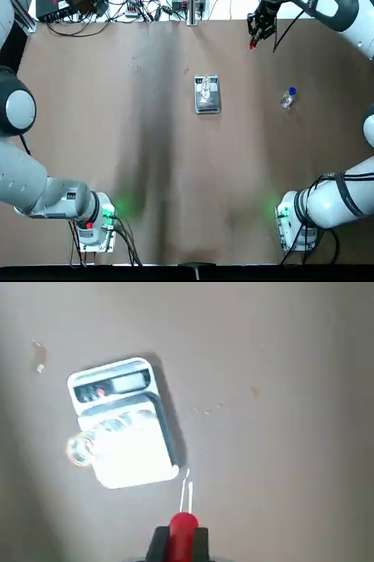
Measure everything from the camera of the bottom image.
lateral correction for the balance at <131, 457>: left
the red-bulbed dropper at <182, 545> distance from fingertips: 1.7 centimetres
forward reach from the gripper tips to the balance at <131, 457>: 35.2 centimetres
